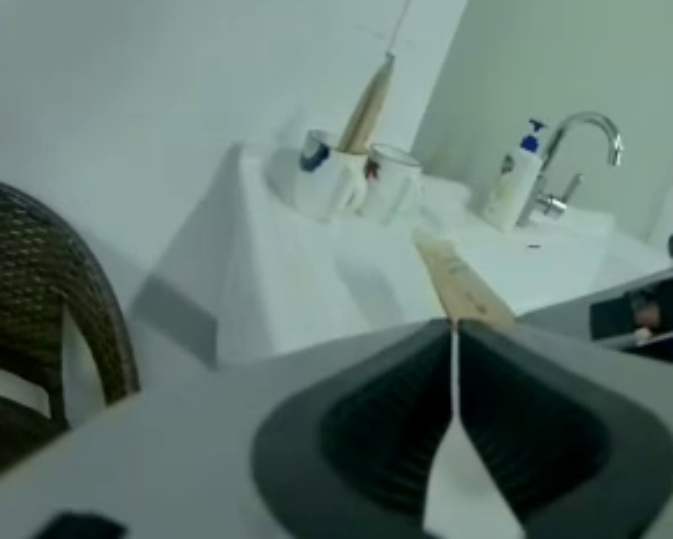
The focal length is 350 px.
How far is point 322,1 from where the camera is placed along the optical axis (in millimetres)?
367

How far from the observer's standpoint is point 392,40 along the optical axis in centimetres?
41.2

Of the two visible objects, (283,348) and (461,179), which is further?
(461,179)

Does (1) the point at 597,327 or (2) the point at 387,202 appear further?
(2) the point at 387,202

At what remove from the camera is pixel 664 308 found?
4.67 inches

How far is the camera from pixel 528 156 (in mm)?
484

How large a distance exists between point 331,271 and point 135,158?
30.6 centimetres

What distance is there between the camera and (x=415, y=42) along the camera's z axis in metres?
0.418

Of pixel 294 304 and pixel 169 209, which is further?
pixel 169 209

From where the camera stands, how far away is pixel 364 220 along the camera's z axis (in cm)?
46.0

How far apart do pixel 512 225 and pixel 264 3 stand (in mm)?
510

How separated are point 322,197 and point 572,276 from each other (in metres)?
0.557

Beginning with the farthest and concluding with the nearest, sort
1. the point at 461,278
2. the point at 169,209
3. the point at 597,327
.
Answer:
the point at 169,209 > the point at 461,278 > the point at 597,327

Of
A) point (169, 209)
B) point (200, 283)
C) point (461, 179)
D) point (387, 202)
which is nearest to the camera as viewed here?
point (387, 202)

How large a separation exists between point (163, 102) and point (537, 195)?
0.621 m

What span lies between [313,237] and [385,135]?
21.6 cm

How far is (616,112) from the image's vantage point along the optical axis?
30.23 inches

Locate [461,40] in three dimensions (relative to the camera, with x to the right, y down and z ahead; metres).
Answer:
(0.226, -0.446, 0.554)

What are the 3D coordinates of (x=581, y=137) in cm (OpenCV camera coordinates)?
(69.4, -35.0, 78.2)

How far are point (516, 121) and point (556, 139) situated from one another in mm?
225

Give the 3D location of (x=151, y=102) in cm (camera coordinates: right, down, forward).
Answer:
(-24.0, -18.4, 40.4)

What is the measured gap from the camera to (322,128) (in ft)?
1.537

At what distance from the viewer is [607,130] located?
419mm
